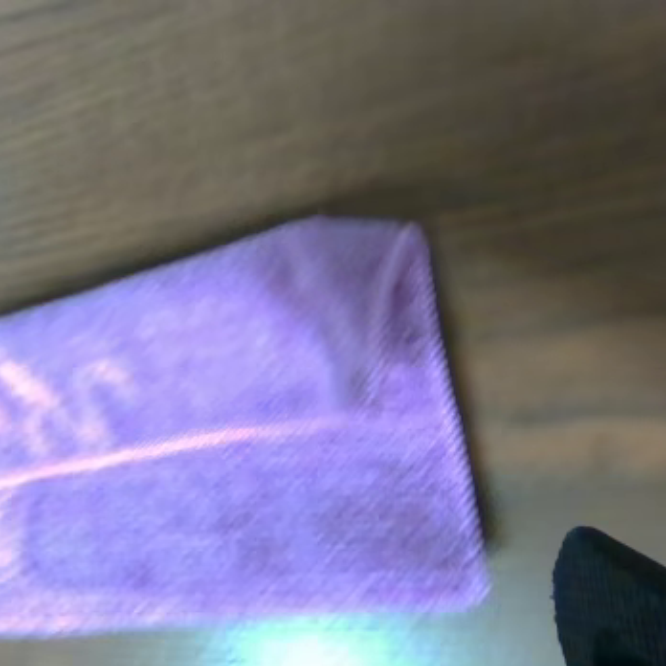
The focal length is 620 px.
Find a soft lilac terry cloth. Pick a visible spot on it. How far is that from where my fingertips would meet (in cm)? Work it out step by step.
Where the fingertips would meet: pixel (249, 569), depth ≈ 9.5 cm
Soft lilac terry cloth: pixel (177, 446), depth ≈ 21.6 cm
Ahead = object depth − fingertip depth = 21.6 − 9.5 = 12.1 cm
Right of the fingertips ≈ -2.5 cm
Down from the fingertips ≈ 0.2 cm
Distance = √(ahead² + right² + down²) = √(12.1² + (-2.5)² + 0.2²) = 12.4 cm
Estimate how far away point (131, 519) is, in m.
0.221
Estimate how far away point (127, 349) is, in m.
0.221
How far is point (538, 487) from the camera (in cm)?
17.7
